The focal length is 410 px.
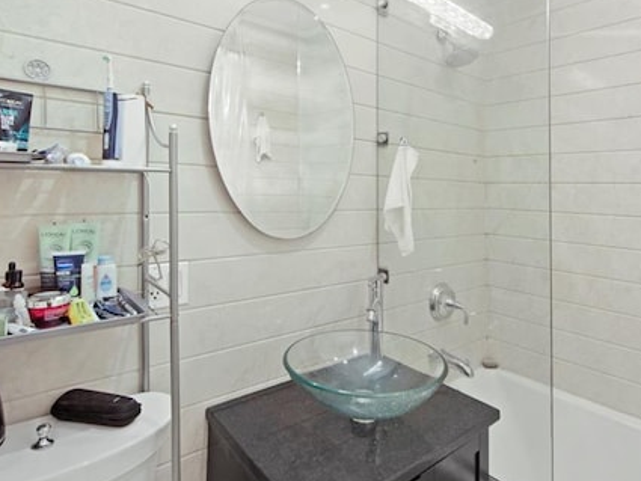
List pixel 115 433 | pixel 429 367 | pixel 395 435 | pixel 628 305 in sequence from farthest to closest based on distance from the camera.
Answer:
1. pixel 628 305
2. pixel 429 367
3. pixel 395 435
4. pixel 115 433

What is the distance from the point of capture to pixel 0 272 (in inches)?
35.8

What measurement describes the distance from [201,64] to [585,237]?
179 cm

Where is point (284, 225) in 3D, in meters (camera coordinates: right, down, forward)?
(-0.12, -0.05, 1.38)

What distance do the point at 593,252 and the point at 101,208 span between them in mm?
1972

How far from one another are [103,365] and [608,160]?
6.80ft

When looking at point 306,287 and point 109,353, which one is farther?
point 306,287

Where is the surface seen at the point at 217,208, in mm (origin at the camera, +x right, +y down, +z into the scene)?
(-304, -97, 1229)

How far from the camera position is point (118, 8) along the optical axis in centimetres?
102

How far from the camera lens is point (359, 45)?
1.56 meters

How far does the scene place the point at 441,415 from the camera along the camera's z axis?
1208 millimetres

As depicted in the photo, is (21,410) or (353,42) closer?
(21,410)

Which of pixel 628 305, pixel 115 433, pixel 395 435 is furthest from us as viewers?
pixel 628 305

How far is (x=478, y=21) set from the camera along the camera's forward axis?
182 cm

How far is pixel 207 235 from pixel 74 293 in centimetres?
39

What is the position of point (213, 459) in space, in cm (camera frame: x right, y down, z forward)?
(-31, 64, 122)

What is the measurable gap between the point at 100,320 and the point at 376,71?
4.37 ft

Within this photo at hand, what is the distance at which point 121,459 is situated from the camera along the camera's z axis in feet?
2.81

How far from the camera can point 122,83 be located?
1035mm

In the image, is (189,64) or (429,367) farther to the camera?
(429,367)

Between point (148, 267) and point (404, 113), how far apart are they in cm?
120

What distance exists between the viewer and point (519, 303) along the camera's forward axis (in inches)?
73.4

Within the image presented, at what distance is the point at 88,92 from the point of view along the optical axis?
0.99m
